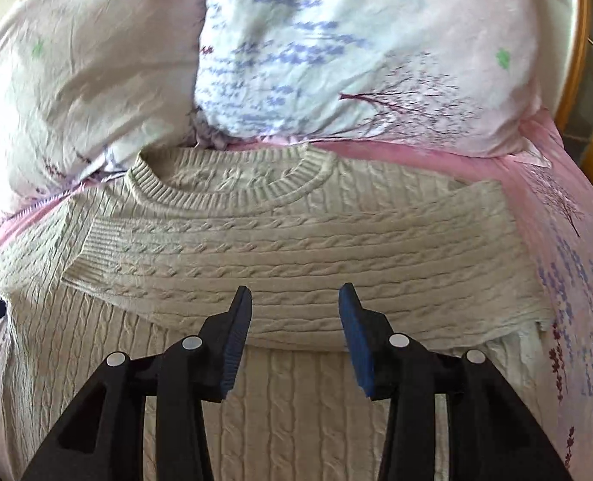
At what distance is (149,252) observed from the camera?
198 millimetres

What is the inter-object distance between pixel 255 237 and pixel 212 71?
0.164 meters

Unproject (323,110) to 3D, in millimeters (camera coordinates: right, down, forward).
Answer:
(25, -120, 223)

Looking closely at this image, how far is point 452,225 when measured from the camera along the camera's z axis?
18.2cm

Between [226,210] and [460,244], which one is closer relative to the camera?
[460,244]

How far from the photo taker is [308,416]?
0.120 metres

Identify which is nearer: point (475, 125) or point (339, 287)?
point (339, 287)

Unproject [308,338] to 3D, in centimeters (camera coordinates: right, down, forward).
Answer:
(0.7, 5.8, 14.8)

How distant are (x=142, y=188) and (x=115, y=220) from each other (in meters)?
0.046

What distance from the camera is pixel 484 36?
0.141m

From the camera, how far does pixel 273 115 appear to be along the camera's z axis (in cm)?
23.3

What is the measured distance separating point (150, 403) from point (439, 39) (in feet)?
1.158

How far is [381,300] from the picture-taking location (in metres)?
0.158

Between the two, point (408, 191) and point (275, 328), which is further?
point (408, 191)

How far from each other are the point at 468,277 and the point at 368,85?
0.584ft

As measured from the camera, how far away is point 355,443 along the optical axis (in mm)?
107

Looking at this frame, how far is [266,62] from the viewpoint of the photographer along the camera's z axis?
19.5cm

